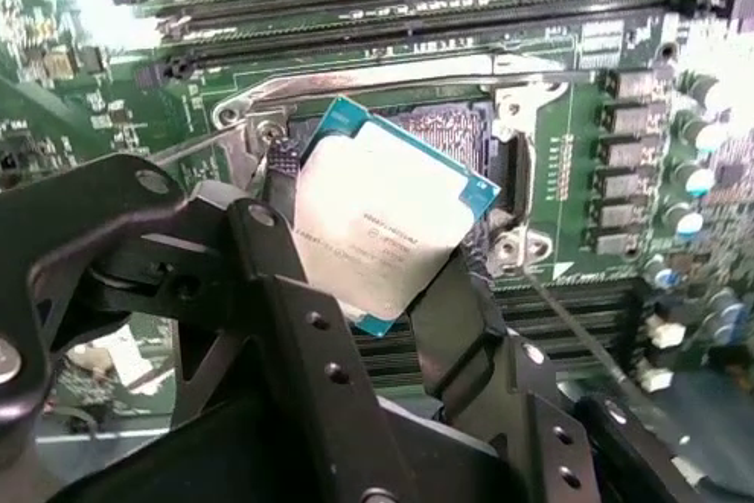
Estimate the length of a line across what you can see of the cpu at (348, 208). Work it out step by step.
Actual span ≈ 4.3 cm
Opposite edges: (297, 177), (443, 265)
Span in pixels = √((443 - 297)² + (265 - 177)²) = 170 px
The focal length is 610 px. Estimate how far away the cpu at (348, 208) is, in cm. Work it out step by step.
Depth = focal length × actual span / span in pixels = 610 × 4.3 / 170 = 15.4 cm
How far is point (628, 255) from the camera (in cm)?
20.3
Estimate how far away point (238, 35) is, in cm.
16.3
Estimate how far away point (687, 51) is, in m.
0.168
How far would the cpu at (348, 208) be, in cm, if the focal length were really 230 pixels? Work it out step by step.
Depth = focal length × actual span / span in pixels = 230 × 4.3 / 170 = 5.8 cm
